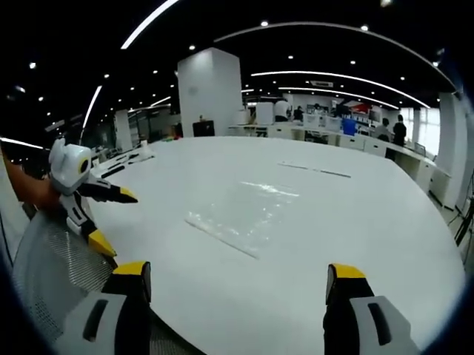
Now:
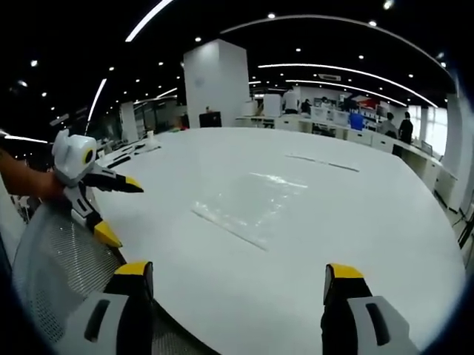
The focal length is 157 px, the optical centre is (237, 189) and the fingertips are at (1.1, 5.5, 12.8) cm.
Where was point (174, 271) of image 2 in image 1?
[168, 279]
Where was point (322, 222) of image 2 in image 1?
[315, 229]
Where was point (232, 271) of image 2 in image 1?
[225, 279]
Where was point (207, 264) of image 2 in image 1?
[201, 272]
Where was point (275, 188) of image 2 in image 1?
[268, 198]
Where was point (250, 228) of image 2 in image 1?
[242, 237]
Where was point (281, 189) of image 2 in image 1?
[273, 198]
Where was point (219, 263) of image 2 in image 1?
[212, 271]
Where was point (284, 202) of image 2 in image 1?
[276, 210]
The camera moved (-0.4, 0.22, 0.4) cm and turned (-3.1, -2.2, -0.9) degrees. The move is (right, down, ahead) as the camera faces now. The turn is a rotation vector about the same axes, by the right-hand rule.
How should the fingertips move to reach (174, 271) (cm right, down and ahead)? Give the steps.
Same point in image 1: (168, 279)
Lens distortion: too large to triangulate
Estimated depth ≈ 18.2 cm
Right of the camera ≈ -8.7 cm
Down from the camera ≈ 11.5 cm
Offset = (right, down, depth) - fingertips = (-8.7, 11.5, 18.2) - (1.1, 5.5, 12.8) = (-9.8, 6.0, 5.4) cm
Would the fingertips close on that exact spot? no
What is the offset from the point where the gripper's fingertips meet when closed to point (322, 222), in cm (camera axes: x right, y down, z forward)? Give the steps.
Same point in image 1: (315, 229)
Lens distortion: too large to triangulate
Estimated depth ≈ 24.7 cm
Right of the camera ≈ 15.2 cm
Down from the camera ≈ 6.0 cm
Offset = (right, down, depth) - fingertips = (15.2, 6.0, 24.7) - (1.1, 5.5, 12.8) = (14.1, 0.5, 11.9) cm
Would the fingertips close on that exact spot? no
